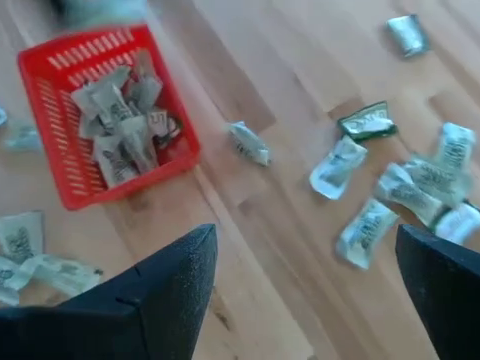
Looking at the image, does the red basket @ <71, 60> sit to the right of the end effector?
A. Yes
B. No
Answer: B. No
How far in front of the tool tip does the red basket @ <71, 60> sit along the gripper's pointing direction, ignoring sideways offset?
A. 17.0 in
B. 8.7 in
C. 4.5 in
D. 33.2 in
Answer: B. 8.7 in
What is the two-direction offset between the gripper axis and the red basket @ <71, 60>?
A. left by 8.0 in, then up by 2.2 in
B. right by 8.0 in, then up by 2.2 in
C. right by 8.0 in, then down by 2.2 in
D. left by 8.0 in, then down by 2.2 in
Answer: A. left by 8.0 in, then up by 2.2 in
